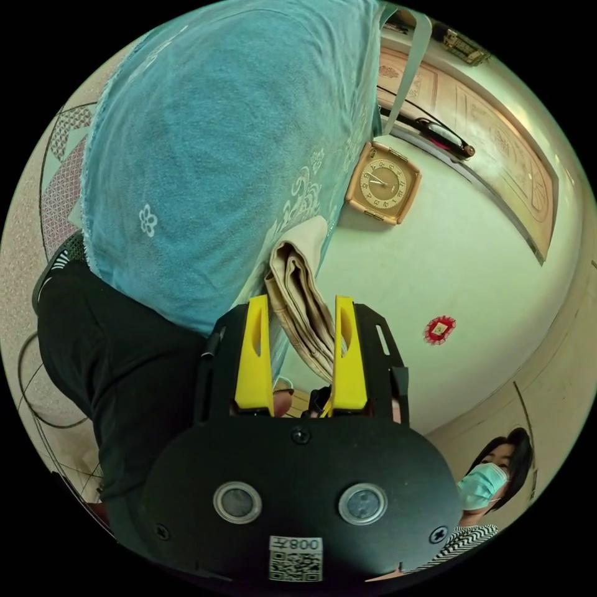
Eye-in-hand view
Which lies at the greater depth: the point at (426,201) or the point at (426,355)? Return JSON. -> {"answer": "point at (426,355)"}
the point at (409,233) further than 3 meters from cam
Return JSON. -> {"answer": false}
What's farther from the viewpoint: the point at (345,224) or the point at (348,293)? Return JSON. -> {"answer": "point at (348,293)"}
How far away from the viewer does the point at (388,288) sit (metres)? Round it. Return JSON. -> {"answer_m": 1.8}
